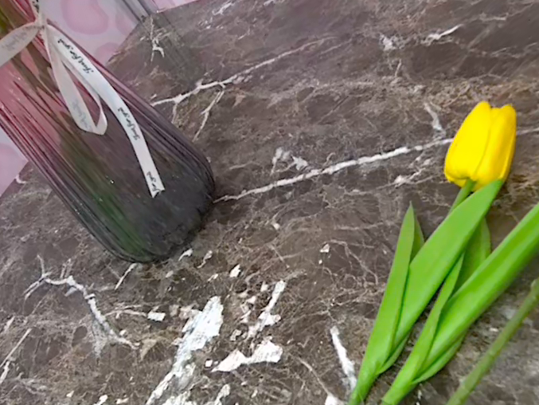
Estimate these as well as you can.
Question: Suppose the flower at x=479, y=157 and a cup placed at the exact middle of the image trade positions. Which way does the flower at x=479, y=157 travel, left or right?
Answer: Left.

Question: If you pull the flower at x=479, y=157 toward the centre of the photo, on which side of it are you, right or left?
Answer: Left.

